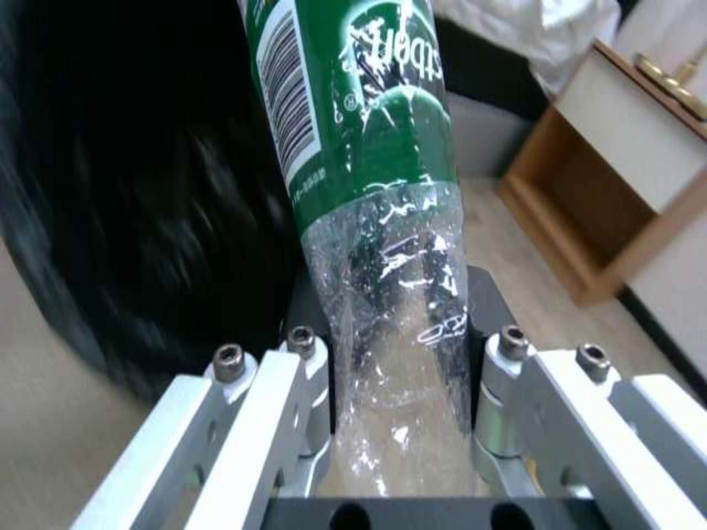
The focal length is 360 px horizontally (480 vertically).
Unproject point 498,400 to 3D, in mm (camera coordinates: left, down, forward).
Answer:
(-36, 25, 89)

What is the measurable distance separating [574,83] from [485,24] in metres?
0.398

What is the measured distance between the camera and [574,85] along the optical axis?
1.047m

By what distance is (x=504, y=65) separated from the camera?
1034 millimetres

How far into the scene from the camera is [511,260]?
1.036 metres

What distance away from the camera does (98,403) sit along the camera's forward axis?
1.271 ft

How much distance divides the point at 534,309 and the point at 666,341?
23.02 inches

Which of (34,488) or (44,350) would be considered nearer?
(34,488)

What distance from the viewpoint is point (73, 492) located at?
0.340 metres

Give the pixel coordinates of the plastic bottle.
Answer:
(369, 169)

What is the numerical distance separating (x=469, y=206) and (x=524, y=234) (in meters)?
0.234

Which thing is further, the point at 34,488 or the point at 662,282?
the point at 662,282

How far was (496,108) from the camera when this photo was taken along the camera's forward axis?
3.734ft

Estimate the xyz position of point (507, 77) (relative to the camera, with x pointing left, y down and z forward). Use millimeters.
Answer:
(-467, -429, 1075)

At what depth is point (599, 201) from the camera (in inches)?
50.72

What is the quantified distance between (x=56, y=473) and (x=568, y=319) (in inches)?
43.90

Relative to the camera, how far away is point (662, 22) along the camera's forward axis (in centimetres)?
112.7

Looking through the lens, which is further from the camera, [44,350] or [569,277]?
[569,277]
